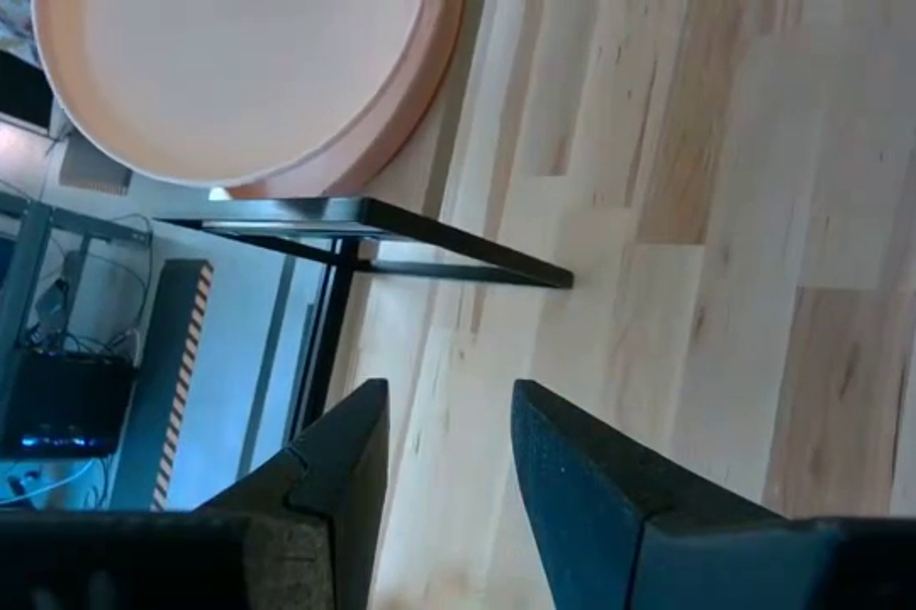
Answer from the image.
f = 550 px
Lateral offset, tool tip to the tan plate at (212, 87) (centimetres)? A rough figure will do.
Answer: left 10 cm
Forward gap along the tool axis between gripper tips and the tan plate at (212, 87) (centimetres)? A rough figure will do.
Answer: 18 cm
